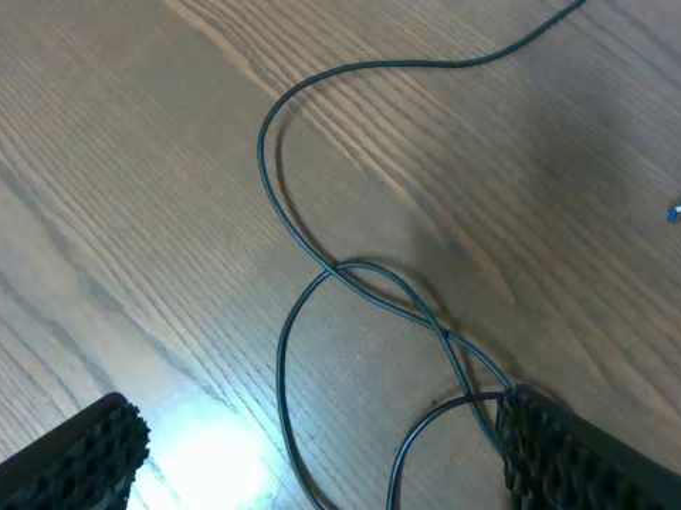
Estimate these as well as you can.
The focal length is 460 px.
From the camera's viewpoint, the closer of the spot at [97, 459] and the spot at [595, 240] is the spot at [97, 459].
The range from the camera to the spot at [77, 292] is 326 mm.
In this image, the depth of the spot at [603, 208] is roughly 322 mm.
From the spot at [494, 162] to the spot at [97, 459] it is 312 mm.
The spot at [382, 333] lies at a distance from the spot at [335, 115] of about 163 mm.
